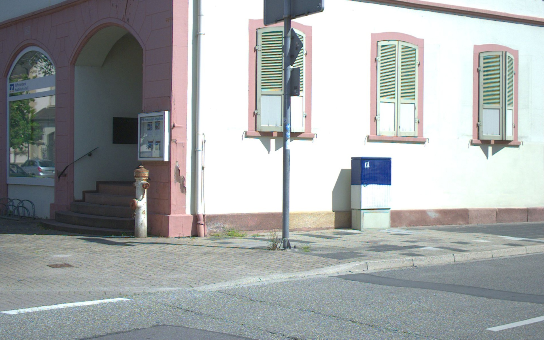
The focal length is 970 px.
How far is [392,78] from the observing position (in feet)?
62.8

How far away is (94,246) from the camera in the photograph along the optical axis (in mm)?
15600

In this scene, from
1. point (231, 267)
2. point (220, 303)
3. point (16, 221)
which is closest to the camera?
point (220, 303)

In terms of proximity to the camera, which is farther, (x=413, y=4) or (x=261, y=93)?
(x=413, y=4)

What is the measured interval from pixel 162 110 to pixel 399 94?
16.3ft

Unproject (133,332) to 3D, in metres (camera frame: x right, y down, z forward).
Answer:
(-1.23, 1.48, 8.68)

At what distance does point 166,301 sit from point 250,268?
2.61m

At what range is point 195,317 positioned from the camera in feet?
31.2

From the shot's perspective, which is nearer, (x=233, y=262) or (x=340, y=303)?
(x=340, y=303)

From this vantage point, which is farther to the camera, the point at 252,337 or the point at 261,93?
the point at 261,93

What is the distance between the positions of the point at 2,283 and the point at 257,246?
4981mm

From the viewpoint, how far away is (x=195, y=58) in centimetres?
1665

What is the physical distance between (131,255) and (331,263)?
2950mm

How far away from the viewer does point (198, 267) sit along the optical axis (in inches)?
515

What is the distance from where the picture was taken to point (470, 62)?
2033 centimetres

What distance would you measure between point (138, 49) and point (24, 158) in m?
4.79

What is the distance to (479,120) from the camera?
20.5 meters

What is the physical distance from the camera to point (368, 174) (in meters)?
18.3

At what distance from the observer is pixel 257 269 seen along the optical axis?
12.8 metres

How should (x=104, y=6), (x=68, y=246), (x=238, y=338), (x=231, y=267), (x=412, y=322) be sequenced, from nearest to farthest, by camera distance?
(x=238, y=338)
(x=412, y=322)
(x=231, y=267)
(x=68, y=246)
(x=104, y=6)

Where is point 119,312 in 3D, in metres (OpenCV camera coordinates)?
(-1.51, 1.45, 9.71)

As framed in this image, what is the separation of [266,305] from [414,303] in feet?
5.35

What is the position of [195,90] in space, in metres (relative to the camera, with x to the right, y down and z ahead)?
(-1.28, -1.29, 16.65)
